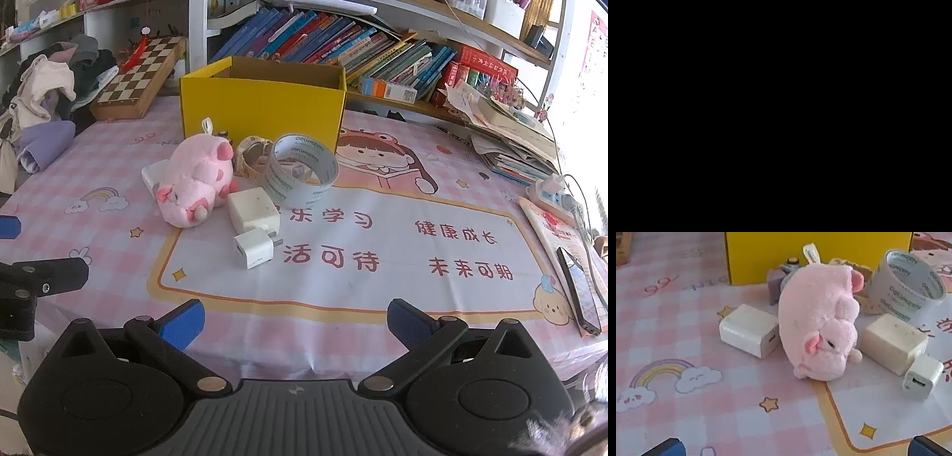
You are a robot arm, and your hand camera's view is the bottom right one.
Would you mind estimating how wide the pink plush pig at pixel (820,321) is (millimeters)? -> 65 mm
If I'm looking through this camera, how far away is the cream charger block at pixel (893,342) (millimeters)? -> 301 mm
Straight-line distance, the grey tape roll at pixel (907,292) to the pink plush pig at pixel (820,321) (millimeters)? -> 106 mm
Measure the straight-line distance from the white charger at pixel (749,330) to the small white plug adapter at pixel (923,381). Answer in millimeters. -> 163 mm
